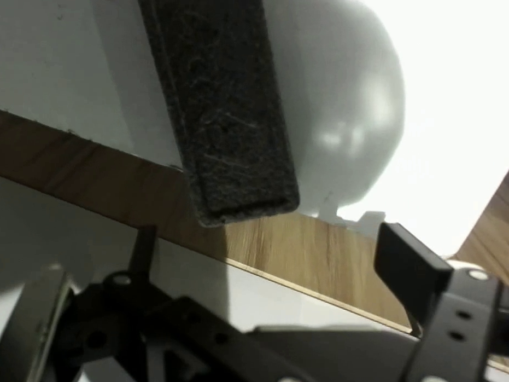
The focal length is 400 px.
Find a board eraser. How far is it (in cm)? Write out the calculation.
Position in the image: (206, 33)
Endpoints: (169, 114), (279, 93)
Span in the image = √((279 - 169)² + (114 - 93)²) = 112 px
Physical span ≈ 4.7 cm
Distance = focal length · physical span / span in the image = 400 · 4.7 / 112 = 16.8 cm
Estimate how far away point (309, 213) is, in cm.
20.1
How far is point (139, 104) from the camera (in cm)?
20.3
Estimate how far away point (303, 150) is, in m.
0.20
